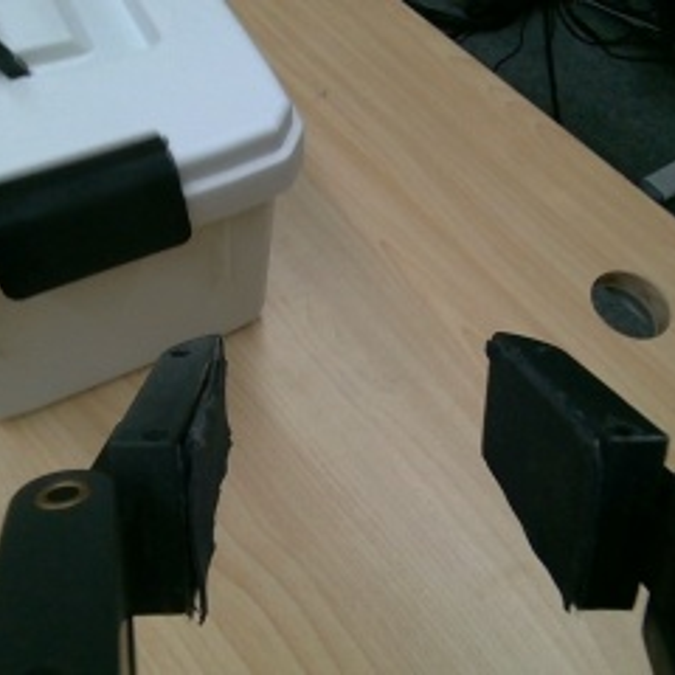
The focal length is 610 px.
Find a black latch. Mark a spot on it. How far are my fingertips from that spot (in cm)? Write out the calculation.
Where the fingertips would meet: at (353, 372), depth ≈ 11.2 cm
Black latch: at (68, 220), depth ≈ 19.4 cm
Forward = object depth − fingertip depth = 19.4 − 11.2 = 8.2 cm
Right of the fingertips ≈ -8.4 cm
Down from the fingertips ≈ -4.3 cm
Distance = √(forward² + right² + down²) = √(8.2² + (-8.4)² + (-4.3)²) = 12.5 cm
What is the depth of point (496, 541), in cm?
29.1
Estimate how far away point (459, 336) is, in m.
0.347
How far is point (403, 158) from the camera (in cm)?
41.4
